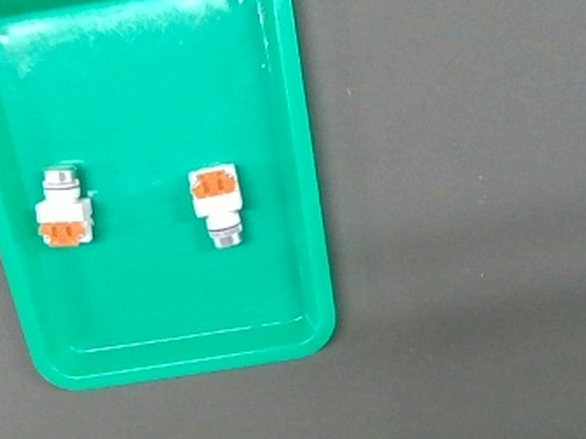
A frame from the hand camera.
### Where in the image do you see a green tray, and how far from the camera (in cm)? If something is missing from the image, reply "skip".
(x=149, y=345), 59.5 centimeters

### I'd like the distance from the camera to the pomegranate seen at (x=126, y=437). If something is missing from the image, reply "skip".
skip

### I need the actual distance from point (x=407, y=100) to point (x=68, y=154), not the on-screen one.
About 28.0 centimeters

### I'd like the distance from the camera to point (x=241, y=136).
About 56.3 centimeters

